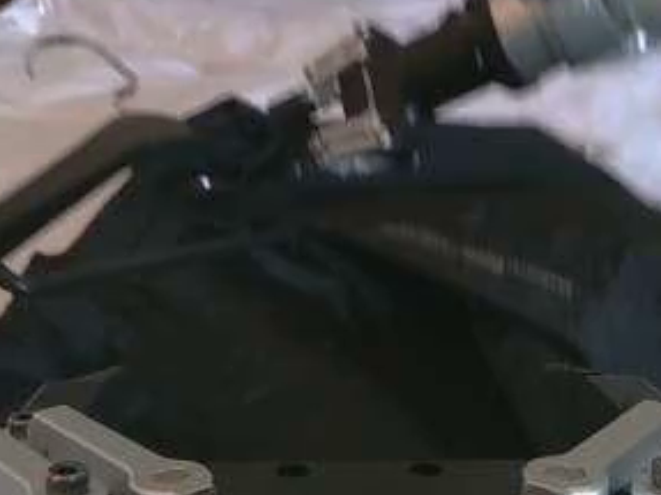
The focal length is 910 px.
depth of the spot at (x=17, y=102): 1102 mm
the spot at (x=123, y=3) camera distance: 1482 mm
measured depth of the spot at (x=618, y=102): 902 mm
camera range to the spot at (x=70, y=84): 1160 mm
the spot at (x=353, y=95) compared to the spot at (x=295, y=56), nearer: the spot at (x=353, y=95)
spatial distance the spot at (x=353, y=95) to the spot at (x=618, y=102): 459 mm
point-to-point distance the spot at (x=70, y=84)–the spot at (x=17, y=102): 83 mm
